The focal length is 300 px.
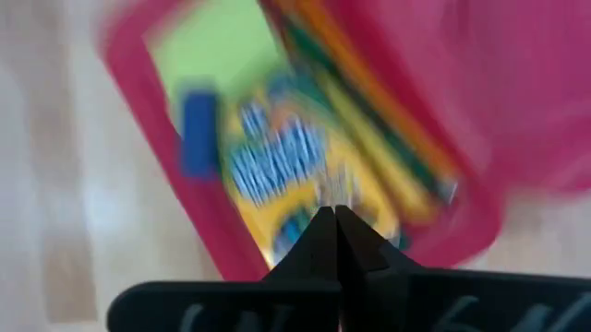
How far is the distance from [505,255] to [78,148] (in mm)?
300

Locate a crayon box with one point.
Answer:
(286, 166)

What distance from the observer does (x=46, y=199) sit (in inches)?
9.06

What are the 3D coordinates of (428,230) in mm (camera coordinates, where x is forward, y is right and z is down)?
(170, 75, 38)

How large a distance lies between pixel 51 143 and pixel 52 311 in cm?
12.9

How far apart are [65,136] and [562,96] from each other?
0.33m

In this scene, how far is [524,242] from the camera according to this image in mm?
165

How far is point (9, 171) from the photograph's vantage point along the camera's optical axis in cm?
23.8

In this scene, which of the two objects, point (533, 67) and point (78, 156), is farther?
point (78, 156)

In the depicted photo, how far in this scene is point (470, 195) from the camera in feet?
0.56

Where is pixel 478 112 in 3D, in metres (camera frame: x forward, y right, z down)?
(0.170, 0.103, -0.030)

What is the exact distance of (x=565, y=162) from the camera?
16.2cm

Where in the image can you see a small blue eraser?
(197, 129)

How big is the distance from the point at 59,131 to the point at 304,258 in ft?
0.84

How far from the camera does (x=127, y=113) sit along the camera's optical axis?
0.22 m

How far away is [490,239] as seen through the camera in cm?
16.8

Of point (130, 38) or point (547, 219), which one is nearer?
point (547, 219)

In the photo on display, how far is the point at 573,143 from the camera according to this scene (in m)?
0.16

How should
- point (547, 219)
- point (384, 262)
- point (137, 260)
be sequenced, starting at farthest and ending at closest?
point (137, 260)
point (547, 219)
point (384, 262)
